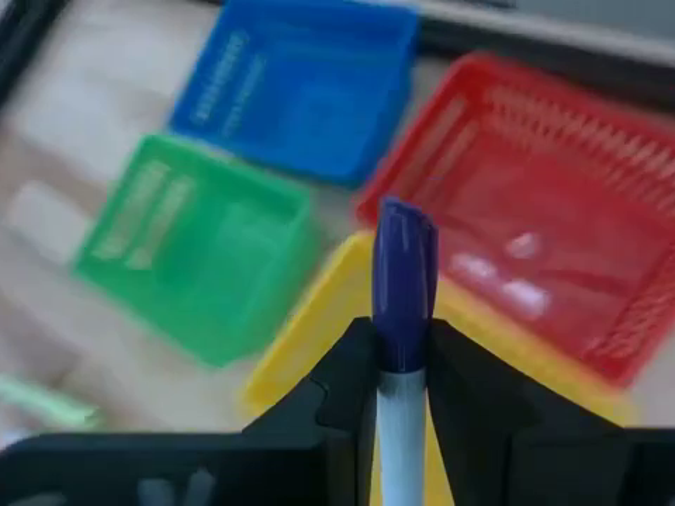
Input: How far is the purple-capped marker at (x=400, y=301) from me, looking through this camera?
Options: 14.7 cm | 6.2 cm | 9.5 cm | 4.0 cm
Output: 9.5 cm
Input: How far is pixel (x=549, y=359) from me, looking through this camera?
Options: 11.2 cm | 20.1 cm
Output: 20.1 cm
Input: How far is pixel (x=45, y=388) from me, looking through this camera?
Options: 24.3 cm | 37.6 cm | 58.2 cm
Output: 37.6 cm
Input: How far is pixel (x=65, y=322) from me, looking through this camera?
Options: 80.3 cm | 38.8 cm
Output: 38.8 cm
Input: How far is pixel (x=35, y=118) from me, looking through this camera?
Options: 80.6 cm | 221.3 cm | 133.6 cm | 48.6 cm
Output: 48.6 cm
